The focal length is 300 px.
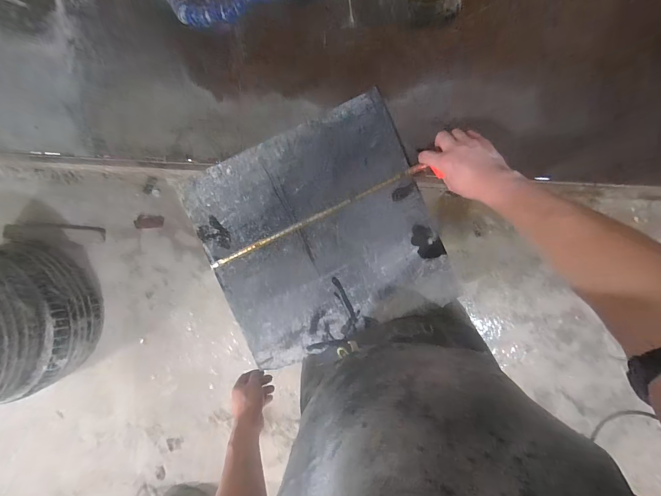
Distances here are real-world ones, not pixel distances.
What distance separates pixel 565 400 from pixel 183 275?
1.751m

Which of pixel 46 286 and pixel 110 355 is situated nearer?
pixel 46 286

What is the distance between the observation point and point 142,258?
140.6 centimetres

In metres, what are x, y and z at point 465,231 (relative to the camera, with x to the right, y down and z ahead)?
(0.569, -0.070, 1.275)

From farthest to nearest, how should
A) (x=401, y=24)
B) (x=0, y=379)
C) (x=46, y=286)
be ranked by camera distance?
(x=46, y=286)
(x=0, y=379)
(x=401, y=24)

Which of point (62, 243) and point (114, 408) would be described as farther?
point (114, 408)

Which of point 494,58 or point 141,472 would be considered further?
point 141,472

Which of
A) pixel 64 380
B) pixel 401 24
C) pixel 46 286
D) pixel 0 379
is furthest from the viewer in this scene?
pixel 64 380

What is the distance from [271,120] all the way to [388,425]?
20.58 inches

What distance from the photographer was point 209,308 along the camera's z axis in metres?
1.400

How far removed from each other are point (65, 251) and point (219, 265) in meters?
1.153

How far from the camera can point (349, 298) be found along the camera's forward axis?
574 millimetres

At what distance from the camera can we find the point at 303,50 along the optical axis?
517mm

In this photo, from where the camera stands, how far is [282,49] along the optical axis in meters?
0.522

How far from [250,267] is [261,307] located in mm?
81

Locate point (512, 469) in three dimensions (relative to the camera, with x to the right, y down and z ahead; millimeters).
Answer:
(110, 134, 183)

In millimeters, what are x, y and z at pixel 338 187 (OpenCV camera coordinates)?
(15, -111, 555)

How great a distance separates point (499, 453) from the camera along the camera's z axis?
19.5cm

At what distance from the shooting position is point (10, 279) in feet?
3.811

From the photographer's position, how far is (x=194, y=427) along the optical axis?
57.05 inches

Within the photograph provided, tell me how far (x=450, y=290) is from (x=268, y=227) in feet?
1.174

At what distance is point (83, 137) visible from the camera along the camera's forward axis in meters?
0.584

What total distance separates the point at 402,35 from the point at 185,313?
1.318 metres
